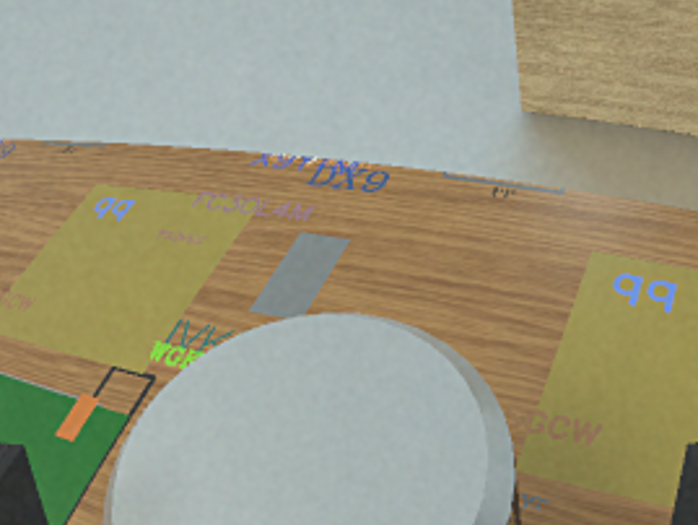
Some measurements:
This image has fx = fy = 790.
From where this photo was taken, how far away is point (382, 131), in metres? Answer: 1.536 metres
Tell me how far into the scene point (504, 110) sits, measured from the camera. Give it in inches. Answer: 59.3 inches
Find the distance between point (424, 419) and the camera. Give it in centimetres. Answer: 12.8 centimetres
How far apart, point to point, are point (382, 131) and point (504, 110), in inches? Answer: 9.4 inches
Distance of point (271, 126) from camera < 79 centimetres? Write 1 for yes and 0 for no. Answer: 0
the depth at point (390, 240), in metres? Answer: 0.328 metres
